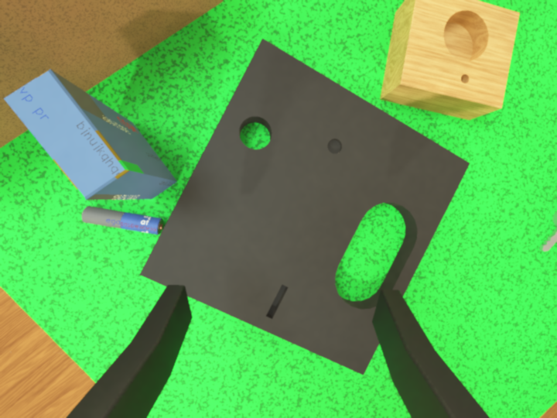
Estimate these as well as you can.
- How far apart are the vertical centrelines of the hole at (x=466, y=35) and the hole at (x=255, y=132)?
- around 0.143 m
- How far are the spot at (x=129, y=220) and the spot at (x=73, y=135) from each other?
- around 0.070 m
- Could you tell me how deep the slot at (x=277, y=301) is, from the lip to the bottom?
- around 0.005 m
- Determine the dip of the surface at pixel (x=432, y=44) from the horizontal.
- around 0 deg
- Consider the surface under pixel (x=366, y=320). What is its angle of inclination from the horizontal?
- around 0 deg
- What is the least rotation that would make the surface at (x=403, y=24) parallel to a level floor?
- around 90 deg
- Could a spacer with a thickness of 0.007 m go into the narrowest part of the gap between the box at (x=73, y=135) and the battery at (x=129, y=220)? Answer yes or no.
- yes
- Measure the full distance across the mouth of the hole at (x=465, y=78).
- around 0.006 m
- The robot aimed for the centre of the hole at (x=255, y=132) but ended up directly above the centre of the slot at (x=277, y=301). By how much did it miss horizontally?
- around 0.107 m
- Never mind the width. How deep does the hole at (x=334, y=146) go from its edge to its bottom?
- around 0.003 m
